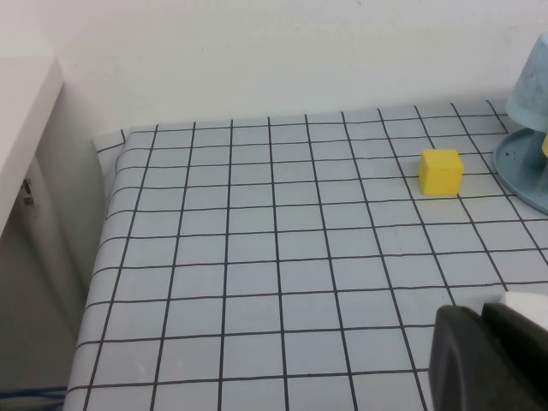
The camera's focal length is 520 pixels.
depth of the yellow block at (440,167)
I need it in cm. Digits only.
56.3

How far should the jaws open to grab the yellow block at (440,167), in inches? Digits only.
1.8

